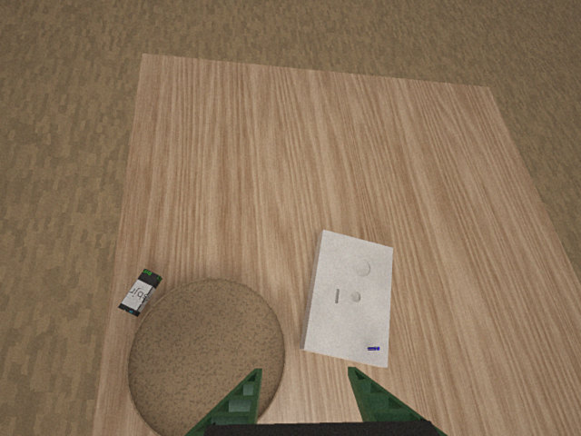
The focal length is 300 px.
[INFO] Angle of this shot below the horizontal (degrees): 64
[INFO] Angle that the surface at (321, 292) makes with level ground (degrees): 0
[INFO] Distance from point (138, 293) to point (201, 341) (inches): 3.9
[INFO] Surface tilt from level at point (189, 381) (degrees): 0
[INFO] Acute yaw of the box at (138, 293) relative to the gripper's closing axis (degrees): 66
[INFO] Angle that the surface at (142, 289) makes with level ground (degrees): 0
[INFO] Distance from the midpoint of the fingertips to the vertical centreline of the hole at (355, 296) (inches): 6.0
